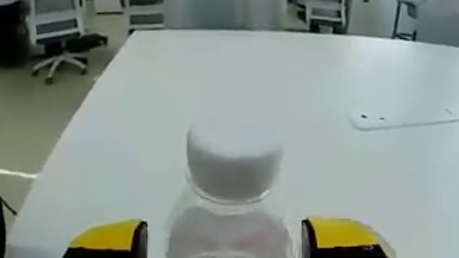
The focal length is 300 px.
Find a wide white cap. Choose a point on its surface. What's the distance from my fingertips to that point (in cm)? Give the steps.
Where the fingertips would meet: at (219, 206), depth ≈ 12.4 cm
Wide white cap: at (233, 147), depth ≈ 8.6 cm
Forward = object depth - fingertip depth = 8.6 - 12.4 = -3.8 cm
Right of the fingertips ≈ 0.5 cm
Down from the fingertips ≈ -3.4 cm
Total distance = √(forward² + right² + down²) = √((-3.8)² + 0.5² + (-3.4)²) = 5.1 cm
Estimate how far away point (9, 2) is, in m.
2.17
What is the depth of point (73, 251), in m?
0.08
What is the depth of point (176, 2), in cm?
97.3
